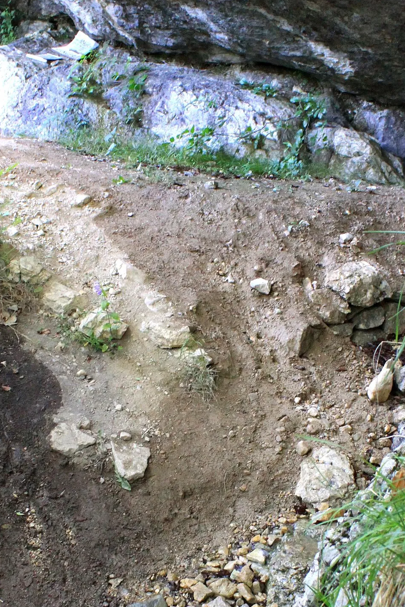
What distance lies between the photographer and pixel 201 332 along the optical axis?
544cm

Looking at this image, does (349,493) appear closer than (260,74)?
Yes

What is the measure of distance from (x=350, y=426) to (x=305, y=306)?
108 centimetres

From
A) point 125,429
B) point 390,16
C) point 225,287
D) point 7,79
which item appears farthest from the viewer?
point 7,79

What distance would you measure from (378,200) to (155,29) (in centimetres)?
403

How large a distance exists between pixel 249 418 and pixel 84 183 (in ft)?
9.44

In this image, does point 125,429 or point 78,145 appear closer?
point 125,429

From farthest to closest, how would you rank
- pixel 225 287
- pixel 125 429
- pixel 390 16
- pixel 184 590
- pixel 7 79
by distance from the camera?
pixel 7 79 > pixel 390 16 > pixel 225 287 > pixel 125 429 > pixel 184 590

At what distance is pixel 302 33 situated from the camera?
29.9ft

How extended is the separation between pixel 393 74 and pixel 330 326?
466cm

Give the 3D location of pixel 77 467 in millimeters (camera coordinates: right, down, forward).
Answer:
(-742, 974, 4471)

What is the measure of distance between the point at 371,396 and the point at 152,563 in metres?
2.01

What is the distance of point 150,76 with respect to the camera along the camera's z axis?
9828mm

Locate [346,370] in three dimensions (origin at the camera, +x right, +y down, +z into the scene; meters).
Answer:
(1.03, 0.49, 5.51)

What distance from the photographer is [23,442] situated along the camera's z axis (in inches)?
177

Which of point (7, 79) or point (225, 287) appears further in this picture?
point (7, 79)

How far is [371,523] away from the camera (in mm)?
2290

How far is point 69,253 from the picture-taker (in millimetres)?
5814

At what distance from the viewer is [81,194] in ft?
21.6

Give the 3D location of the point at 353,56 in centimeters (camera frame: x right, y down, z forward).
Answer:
(169, -271, 921)

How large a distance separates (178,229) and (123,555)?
300 cm

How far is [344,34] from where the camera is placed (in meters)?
8.91

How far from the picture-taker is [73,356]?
509 cm
